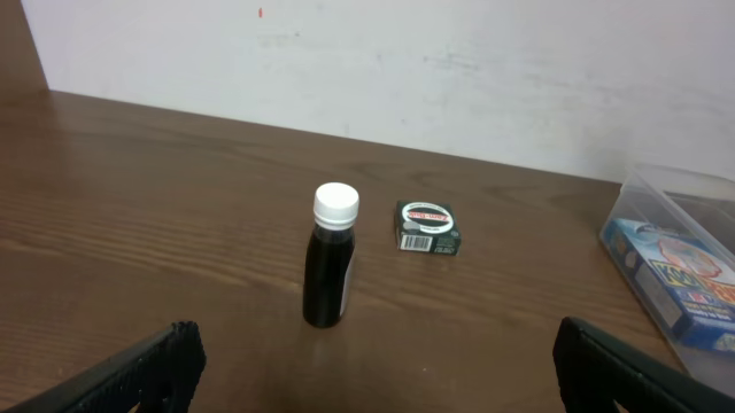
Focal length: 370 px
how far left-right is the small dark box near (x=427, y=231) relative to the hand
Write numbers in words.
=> fifty-nine millimetres right
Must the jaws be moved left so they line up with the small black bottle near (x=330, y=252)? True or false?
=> true
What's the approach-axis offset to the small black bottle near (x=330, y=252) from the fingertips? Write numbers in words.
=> one hundred forty-seven millimetres
